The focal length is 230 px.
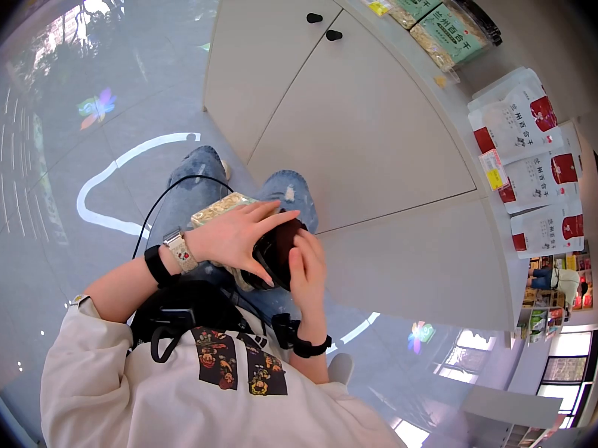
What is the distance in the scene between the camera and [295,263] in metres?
0.303

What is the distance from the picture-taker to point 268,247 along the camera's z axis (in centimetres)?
33.7

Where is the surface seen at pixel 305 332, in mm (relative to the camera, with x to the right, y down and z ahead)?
(9, 169, 330)

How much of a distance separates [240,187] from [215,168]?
19.95 inches

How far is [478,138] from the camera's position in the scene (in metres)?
0.318

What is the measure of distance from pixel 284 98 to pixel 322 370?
63.9cm

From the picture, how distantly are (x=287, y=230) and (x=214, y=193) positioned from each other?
9.54 inches

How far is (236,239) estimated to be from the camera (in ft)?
0.997

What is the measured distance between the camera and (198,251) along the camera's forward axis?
0.917ft

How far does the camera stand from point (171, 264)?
257 mm

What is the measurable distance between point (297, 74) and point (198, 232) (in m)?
0.431

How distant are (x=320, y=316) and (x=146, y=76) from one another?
156.5 cm

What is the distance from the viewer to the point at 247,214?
33.0cm

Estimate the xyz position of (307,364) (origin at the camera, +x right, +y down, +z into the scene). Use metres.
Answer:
(0.013, 0.230, 0.327)

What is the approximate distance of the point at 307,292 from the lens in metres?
0.310

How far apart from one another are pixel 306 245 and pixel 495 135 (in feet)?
1.349

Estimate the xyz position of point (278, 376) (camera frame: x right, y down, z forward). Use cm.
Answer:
(-2.6, 19.1, 24.1)

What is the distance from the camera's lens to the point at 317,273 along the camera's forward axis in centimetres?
31.8
